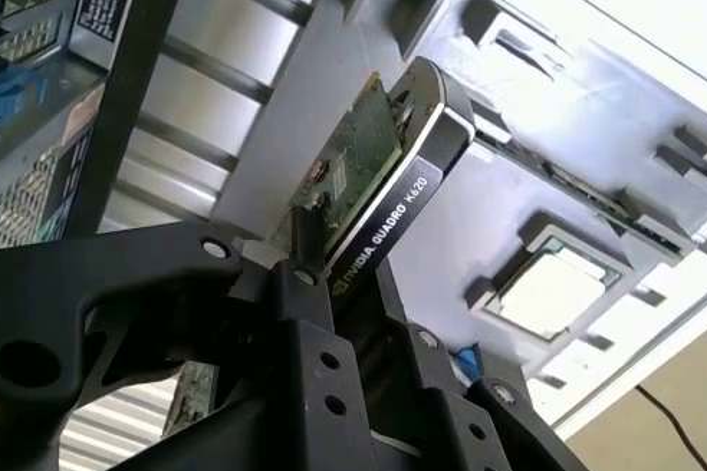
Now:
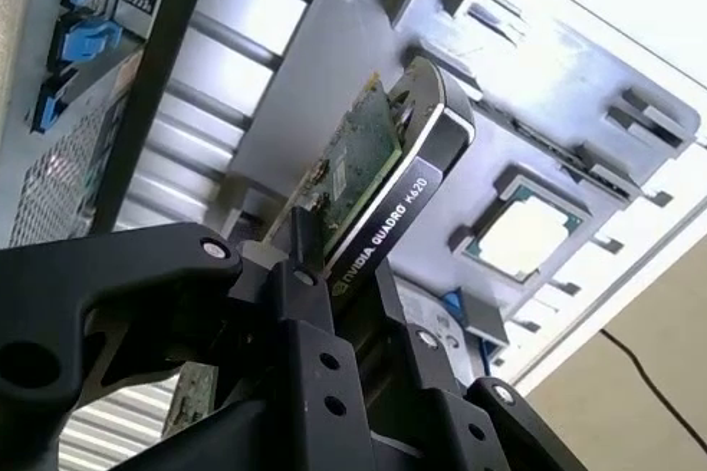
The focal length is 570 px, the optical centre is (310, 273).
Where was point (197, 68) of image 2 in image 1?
[172, 100]
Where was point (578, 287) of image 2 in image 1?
[611, 342]
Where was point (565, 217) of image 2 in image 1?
[602, 271]
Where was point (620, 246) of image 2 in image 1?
[661, 298]
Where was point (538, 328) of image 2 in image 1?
[563, 384]
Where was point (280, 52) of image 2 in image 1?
[269, 82]
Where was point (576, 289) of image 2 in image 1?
[609, 344]
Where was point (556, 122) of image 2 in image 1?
[596, 165]
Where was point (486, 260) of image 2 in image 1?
[509, 318]
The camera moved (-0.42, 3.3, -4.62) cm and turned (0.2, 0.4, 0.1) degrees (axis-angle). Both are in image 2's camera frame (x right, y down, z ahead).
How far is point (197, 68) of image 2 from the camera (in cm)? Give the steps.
In image 1: (172, 100)
Lens distortion: small
With the camera's turn undone = (172, 100) rotated by (-0.2, -0.4, -0.1) degrees = (168, 102)
Disparity in y = 102 - 68 = 34 px
Pixels from centre = 102 - 273 = -171 px
Depth = (focal length * move down - pixels from centre * move ahead) / disparity = (570 * 3.3 - (-171) * (-4.62)) / 34 = (1881 - 790.02) / 34 = 1090.98 / 34 = 32.1 cm
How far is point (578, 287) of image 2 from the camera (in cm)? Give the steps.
In image 1: (611, 342)
Lens distortion: small
With the camera's turn undone = (611, 342) rotated by (-0.2, -0.4, -0.1) degrees = (606, 343)
Disparity in y = 343 - 287 = 56 px
Pixels from centre = 343 - 273 = 70 px
Depth = (focal length * move down - pixels from centre * move ahead) / disparity = (570 * 3.3 - 70 * (-4.62)) / 56 = (1881 - (-323.4)) / 56 = 2204.4 / 56 = 39.4 cm
